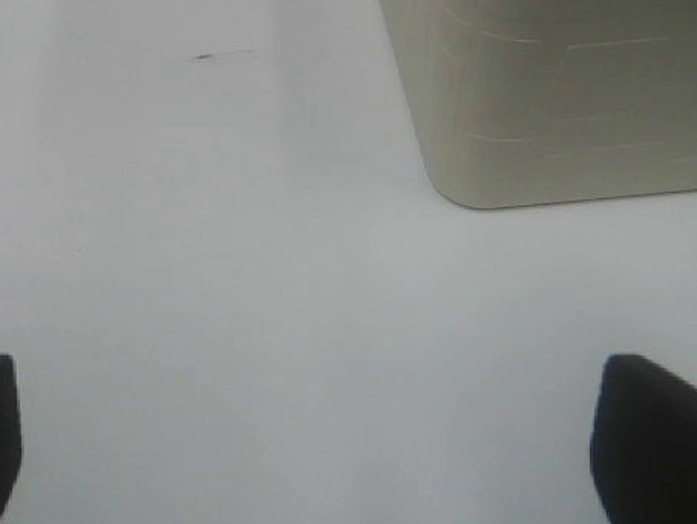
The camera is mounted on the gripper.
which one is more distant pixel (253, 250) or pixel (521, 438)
pixel (253, 250)
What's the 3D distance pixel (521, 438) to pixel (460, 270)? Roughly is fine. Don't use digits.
ninety-seven millimetres
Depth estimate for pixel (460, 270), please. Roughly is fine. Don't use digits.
four hundred twenty-nine millimetres
